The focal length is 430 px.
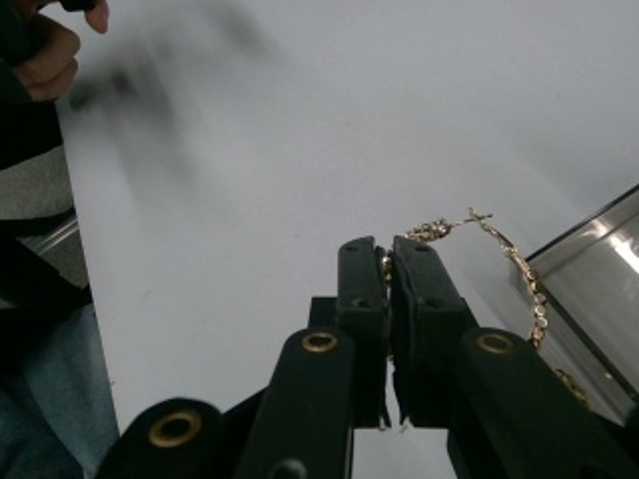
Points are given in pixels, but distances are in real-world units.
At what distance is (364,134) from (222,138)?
91mm

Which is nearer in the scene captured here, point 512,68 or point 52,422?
point 512,68

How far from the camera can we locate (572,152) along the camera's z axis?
181 mm

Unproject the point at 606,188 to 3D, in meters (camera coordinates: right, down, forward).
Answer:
(0.116, -0.021, 0.169)

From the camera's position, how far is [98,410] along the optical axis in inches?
12.60

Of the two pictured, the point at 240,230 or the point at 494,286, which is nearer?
the point at 494,286

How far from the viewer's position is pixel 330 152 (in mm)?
230

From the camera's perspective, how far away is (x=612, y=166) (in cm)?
17.2

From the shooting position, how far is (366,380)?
74 millimetres

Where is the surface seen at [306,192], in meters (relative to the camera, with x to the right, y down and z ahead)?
(-0.006, -0.024, 0.224)

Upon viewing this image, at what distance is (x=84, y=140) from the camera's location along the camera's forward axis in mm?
318

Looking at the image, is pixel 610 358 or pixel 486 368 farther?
pixel 610 358

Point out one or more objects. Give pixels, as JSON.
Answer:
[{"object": "gold chain", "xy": [538, 314]}]

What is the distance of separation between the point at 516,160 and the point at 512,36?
77 mm

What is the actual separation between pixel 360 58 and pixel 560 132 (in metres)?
0.120

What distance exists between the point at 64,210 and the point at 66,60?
1175 mm

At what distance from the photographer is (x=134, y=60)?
340mm

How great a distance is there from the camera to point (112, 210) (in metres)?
0.274
